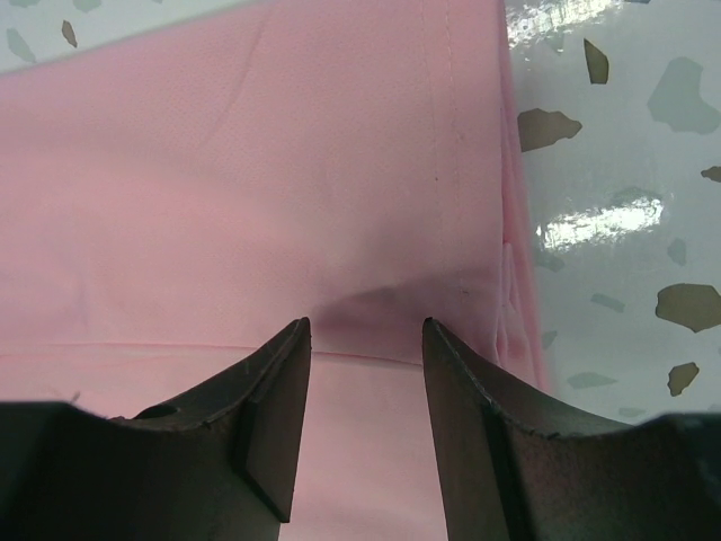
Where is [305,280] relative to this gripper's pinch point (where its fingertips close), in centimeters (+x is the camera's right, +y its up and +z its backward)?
(-2.3, 1.7, -1.8)

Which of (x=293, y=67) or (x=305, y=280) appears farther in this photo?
(x=305, y=280)

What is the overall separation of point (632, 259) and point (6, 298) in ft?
0.886

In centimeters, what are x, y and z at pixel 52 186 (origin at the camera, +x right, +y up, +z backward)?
(-13.4, 3.8, -18.5)

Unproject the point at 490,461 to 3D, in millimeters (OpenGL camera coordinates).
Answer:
(19, -28, -68)

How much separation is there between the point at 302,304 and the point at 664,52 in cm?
13.8

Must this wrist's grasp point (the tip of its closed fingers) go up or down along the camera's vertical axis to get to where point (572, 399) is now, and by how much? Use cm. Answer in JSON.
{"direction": "down", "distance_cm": 2.6}

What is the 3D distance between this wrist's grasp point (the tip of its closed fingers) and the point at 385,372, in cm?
3.2

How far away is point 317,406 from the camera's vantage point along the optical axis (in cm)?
18.9

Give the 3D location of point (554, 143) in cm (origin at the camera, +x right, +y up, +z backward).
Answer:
(5.5, 4.0, -13.1)

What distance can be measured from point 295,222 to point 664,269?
0.122m

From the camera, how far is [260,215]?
0.164m

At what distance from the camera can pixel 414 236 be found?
0.494ft

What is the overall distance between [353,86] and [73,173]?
124 millimetres

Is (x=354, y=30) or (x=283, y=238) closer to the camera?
(x=354, y=30)

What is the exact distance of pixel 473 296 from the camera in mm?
151

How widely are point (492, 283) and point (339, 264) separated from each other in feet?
0.178

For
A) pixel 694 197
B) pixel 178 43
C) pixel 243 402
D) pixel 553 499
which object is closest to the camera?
pixel 553 499

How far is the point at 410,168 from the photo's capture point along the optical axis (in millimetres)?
144

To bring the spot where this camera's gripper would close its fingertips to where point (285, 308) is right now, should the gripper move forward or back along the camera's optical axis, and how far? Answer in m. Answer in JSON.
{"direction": "forward", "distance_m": 0.025}

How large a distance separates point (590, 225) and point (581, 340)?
0.040 metres

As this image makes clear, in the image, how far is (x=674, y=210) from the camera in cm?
12.9

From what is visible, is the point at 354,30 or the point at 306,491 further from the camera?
the point at 306,491

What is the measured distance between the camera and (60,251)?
7.66 inches

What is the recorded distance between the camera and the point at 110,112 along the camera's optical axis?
164mm

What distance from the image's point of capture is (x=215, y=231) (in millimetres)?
172

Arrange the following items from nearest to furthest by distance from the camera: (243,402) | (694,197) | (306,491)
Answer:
(243,402) → (694,197) → (306,491)
